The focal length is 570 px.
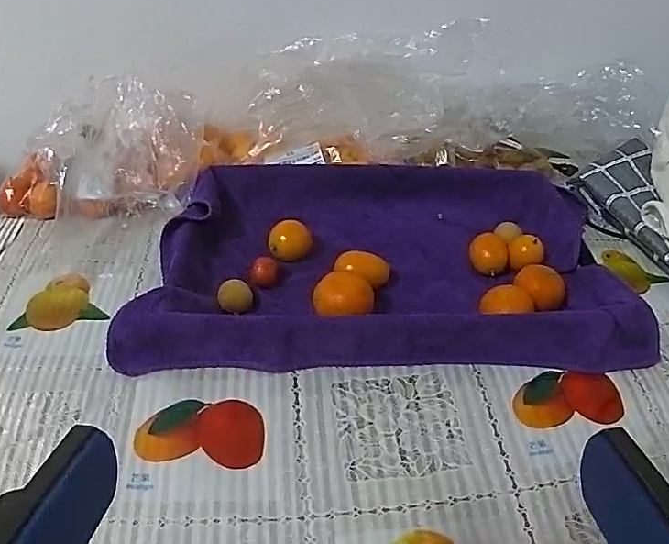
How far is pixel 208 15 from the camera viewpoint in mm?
546

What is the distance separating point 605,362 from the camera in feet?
1.219

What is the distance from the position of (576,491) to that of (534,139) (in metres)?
0.394

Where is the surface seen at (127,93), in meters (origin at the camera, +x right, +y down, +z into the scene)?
(-0.202, -0.174, 0.506)

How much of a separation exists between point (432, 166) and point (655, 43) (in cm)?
36.4

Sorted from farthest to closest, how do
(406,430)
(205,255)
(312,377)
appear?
1. (205,255)
2. (312,377)
3. (406,430)

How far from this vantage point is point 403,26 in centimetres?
56.8

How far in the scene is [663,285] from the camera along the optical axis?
45.4 centimetres

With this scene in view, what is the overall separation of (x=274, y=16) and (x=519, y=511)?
0.513 m

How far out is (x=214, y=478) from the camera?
0.311 m

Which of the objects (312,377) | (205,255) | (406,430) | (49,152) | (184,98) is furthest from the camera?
(184,98)

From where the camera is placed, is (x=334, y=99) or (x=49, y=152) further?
(x=334, y=99)

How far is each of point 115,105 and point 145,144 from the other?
0.168 ft

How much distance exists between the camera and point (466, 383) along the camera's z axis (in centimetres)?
37.1

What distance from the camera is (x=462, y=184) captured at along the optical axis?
52.6cm

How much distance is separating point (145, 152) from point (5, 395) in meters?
0.261

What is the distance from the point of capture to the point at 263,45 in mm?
572

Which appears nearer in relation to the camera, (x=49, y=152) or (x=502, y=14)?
(x=49, y=152)

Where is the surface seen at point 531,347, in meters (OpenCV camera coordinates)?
(0.138, 0.053, 0.376)

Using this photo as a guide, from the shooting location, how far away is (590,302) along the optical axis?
0.408 meters

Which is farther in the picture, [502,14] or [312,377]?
[502,14]

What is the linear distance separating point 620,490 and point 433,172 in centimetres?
45.5

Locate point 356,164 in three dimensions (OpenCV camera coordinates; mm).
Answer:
(21, -101, 524)
